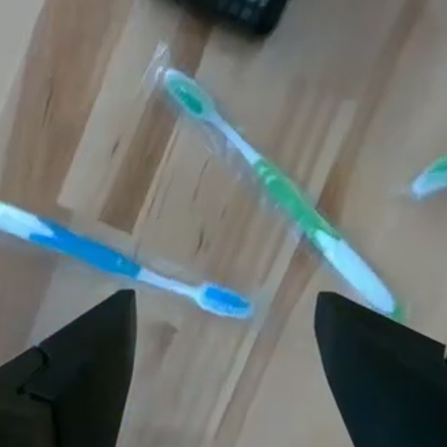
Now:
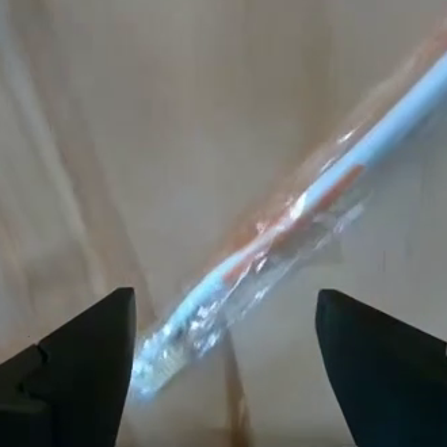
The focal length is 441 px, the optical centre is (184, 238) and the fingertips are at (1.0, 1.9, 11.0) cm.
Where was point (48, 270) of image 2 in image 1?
[173, 437]
